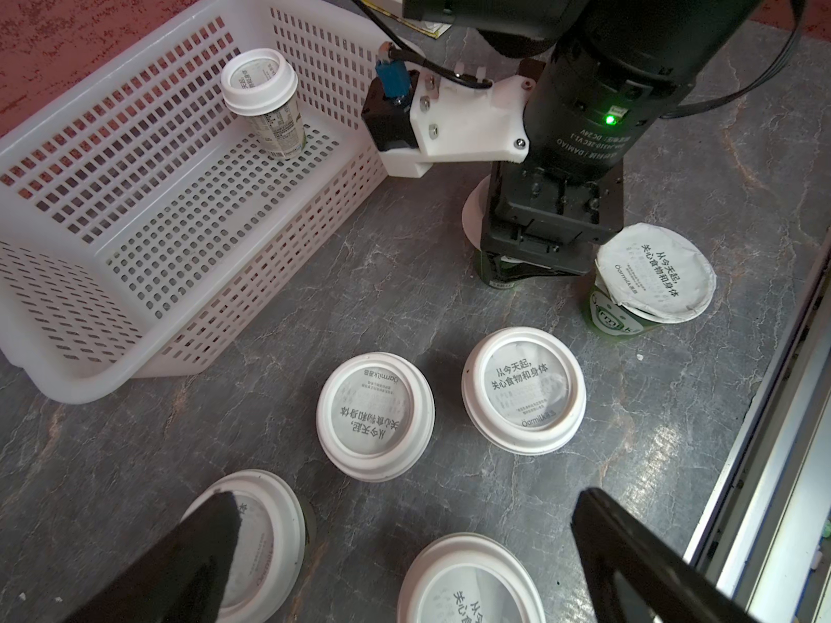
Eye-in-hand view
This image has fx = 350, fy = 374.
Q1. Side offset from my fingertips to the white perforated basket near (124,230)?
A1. left by 11.8 in

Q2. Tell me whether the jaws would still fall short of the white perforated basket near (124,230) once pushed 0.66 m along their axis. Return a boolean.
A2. false

